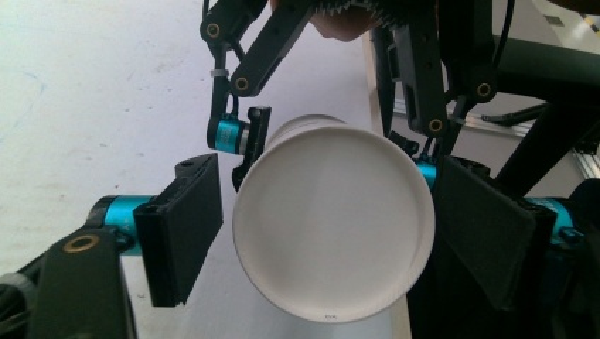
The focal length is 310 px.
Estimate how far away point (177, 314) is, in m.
0.18
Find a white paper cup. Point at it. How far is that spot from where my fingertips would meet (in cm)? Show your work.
Where the fingertips would meet: at (328, 185), depth ≈ 11.2 cm
White paper cup: at (334, 218), depth ≈ 8.2 cm
Ahead = object depth − fingertip depth = 8.2 − 11.2 = -3.0 cm
Right of the fingertips ≈ -0.1 cm
Down from the fingertips ≈ 0.7 cm
Total distance = √(ahead² + right² + down²) = √((-3.0)² + (-0.1)² + 0.7²) = 3.1 cm
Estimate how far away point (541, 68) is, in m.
0.30
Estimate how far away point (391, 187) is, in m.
0.08
